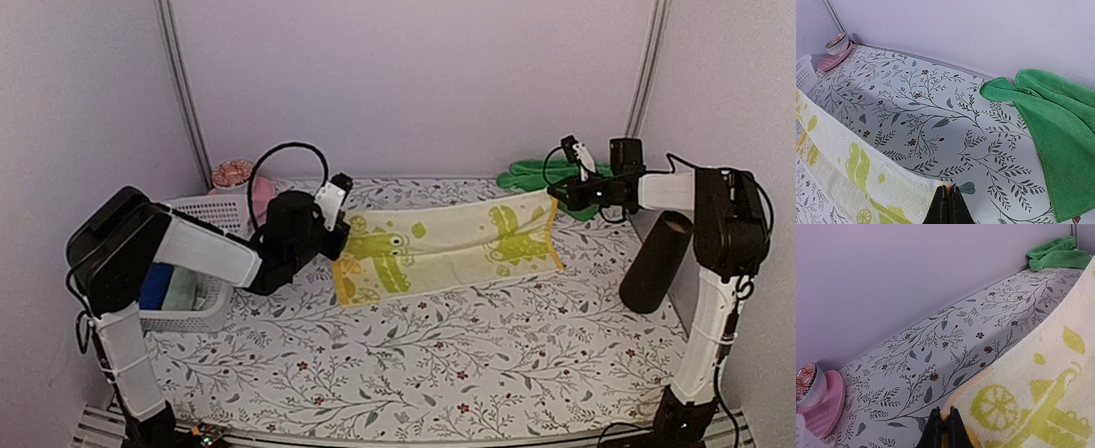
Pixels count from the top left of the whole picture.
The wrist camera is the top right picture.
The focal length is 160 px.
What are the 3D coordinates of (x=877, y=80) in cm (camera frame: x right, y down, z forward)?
(-18.5, -8.3, 39.6)

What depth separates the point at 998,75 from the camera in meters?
0.320

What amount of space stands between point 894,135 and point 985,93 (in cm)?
17.8

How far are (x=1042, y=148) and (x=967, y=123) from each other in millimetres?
130

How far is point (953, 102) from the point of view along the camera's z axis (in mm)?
297

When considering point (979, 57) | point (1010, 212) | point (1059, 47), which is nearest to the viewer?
point (1010, 212)

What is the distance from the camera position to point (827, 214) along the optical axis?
0.196 metres

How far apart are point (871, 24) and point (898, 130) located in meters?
0.433

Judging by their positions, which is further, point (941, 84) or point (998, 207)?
point (941, 84)

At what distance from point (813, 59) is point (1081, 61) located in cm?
101.3

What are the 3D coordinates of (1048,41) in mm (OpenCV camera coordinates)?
(162, -109, 199)

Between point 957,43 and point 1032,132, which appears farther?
point 957,43

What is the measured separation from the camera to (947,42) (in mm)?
343

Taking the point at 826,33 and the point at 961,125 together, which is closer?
the point at 961,125

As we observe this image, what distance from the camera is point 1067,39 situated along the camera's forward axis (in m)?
0.173

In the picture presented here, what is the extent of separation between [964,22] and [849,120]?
0.331 meters

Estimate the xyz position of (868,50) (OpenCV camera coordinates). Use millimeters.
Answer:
(-302, -236, 538)

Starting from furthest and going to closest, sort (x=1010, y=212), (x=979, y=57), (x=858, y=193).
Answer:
1. (x=979, y=57)
2. (x=858, y=193)
3. (x=1010, y=212)

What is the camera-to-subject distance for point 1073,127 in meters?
0.192

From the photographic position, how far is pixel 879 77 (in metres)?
0.400

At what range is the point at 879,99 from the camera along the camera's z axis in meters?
0.345

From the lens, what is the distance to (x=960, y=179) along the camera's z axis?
21.1cm

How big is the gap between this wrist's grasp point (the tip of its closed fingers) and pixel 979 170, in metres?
0.132

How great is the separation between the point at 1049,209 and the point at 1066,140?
11.0 centimetres

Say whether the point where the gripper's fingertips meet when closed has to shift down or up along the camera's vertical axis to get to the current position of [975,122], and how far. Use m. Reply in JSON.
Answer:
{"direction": "up", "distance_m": 0.033}

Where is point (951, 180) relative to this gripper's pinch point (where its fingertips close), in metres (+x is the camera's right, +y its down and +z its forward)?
(0.007, 0.047, 0.119)

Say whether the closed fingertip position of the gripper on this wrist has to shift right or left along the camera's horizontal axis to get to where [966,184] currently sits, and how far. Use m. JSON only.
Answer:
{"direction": "right", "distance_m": 0.027}
